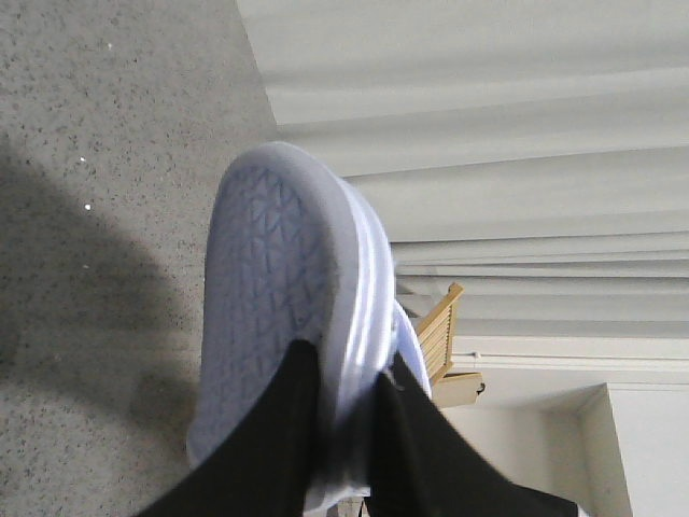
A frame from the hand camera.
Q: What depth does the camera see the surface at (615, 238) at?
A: The camera is 929 mm from the surface at (615, 238).
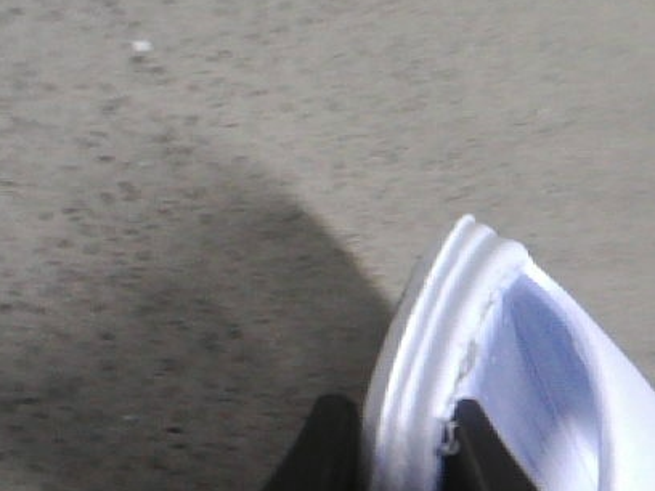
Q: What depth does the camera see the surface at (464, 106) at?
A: The camera is 305 mm from the surface at (464, 106).
